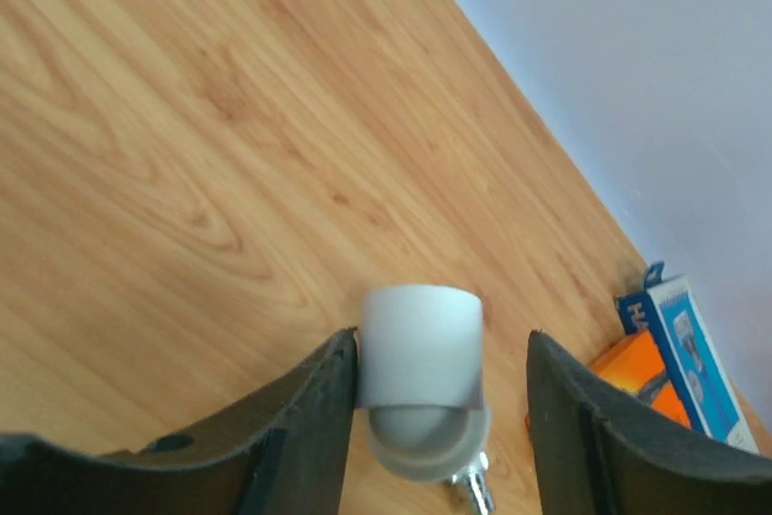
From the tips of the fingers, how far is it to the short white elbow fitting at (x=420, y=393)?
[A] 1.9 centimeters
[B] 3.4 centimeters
A
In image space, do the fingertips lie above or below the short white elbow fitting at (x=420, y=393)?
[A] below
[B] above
B
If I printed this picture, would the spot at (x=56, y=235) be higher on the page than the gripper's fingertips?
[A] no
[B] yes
B
